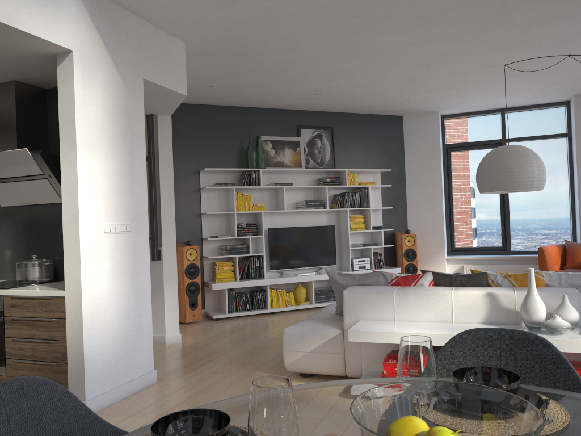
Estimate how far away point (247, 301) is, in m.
7.003
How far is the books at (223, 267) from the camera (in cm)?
705.4
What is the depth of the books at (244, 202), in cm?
716.6
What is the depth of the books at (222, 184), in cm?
704.0
